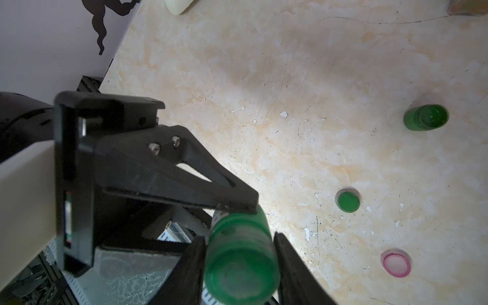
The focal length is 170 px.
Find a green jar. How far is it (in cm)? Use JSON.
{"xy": [241, 275], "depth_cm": 7.1}
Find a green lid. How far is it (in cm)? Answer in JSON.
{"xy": [348, 200], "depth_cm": 27.4}
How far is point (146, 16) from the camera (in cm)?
41.7
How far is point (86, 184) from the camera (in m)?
0.08
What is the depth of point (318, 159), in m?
0.30
